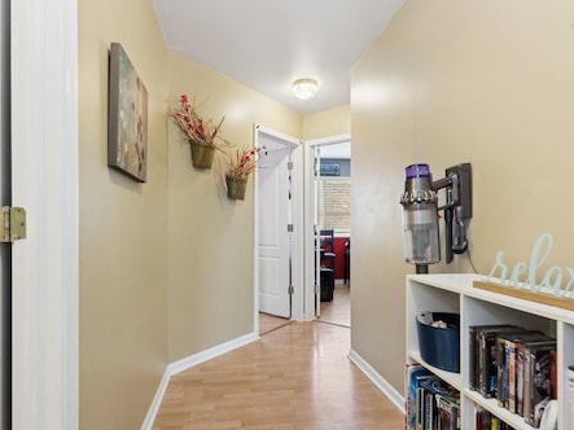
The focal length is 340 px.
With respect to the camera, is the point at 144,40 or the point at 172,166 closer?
the point at 144,40

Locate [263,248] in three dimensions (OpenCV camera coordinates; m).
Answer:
(-0.31, 0.43, 4.27)

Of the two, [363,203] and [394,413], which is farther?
[363,203]

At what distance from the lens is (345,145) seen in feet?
21.0

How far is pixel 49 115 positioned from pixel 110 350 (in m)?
0.87

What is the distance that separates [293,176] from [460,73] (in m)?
2.49

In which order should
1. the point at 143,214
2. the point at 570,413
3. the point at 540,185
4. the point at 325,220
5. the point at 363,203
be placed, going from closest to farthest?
the point at 570,413 → the point at 540,185 → the point at 143,214 → the point at 363,203 → the point at 325,220

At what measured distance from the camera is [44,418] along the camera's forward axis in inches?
33.4

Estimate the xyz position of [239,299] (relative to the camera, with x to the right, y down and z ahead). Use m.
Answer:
(-0.47, 0.82, 3.15)

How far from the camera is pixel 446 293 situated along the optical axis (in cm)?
146

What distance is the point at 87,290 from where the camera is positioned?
1048 mm

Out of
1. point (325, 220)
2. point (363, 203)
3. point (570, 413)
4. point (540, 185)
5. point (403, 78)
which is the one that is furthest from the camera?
point (325, 220)

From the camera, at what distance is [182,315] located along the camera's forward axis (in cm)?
258

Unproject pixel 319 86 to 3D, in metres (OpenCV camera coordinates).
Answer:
(0.30, -1.23, 3.33)

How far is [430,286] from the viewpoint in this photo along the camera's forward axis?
1433 mm

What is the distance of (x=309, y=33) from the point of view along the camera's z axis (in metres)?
2.47

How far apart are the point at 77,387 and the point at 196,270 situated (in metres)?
1.82

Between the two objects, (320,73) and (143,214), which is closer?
(143,214)

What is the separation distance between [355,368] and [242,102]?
102 inches

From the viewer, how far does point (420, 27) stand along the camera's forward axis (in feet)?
6.59

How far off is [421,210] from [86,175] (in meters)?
1.32

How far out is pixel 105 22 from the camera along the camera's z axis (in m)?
1.27

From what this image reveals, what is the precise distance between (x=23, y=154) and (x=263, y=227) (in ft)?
11.2
